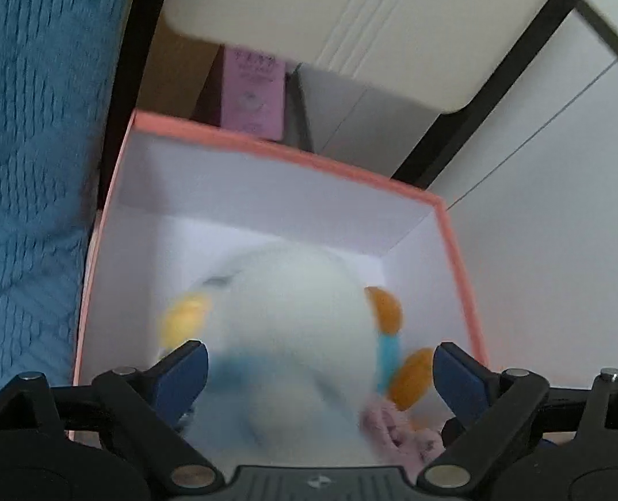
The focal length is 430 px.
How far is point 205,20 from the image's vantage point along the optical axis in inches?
8.77

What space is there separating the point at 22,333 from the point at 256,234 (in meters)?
0.21

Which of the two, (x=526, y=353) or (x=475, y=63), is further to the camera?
(x=526, y=353)

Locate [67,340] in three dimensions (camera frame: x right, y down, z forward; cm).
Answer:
(-19.9, 7.2, 30.6)

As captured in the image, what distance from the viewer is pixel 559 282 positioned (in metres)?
0.36

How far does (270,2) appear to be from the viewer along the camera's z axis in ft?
0.73

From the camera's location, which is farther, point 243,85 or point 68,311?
point 243,85

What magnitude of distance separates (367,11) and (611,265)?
28.6 centimetres

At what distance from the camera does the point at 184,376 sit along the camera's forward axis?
0.384 ft

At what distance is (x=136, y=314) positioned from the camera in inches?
10.70

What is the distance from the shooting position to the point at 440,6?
239 millimetres

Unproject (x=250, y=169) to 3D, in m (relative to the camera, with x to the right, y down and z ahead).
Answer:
(-0.040, -0.055, 0.287)

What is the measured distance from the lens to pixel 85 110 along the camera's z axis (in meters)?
0.23

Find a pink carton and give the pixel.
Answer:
(254, 89)

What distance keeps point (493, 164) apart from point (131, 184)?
1.310ft

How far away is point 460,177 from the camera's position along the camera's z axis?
526mm

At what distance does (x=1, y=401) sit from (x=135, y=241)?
0.744 ft
